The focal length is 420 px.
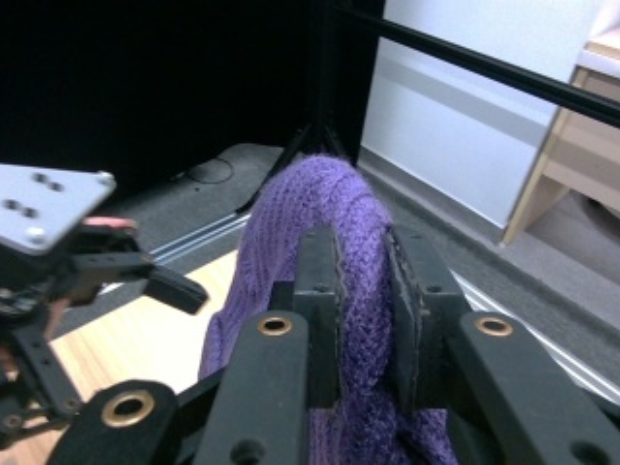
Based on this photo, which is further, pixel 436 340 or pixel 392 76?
pixel 392 76

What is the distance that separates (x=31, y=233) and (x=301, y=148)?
1.461 m

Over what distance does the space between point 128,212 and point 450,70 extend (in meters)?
1.289

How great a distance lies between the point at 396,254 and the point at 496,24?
4.542 feet

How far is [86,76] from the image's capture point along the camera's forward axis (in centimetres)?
129.1

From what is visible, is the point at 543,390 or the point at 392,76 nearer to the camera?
the point at 543,390

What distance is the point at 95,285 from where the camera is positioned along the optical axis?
0.252m

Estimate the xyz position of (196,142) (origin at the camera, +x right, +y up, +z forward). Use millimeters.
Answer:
(-456, 364, 1714)

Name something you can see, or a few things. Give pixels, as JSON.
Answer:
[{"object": "knit fabric", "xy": [303, 219]}]

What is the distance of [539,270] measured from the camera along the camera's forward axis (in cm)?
143.3

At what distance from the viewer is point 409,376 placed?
8.1 cm

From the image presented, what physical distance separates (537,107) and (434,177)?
476mm

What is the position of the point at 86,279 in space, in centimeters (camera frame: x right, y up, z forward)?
(-12.7, -2.7, 24.2)

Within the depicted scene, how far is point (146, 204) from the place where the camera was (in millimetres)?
1690

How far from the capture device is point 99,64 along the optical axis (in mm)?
1299

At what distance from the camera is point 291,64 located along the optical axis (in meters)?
1.777

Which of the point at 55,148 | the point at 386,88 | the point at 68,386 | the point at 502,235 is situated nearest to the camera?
the point at 68,386

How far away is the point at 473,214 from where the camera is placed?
155.3 cm
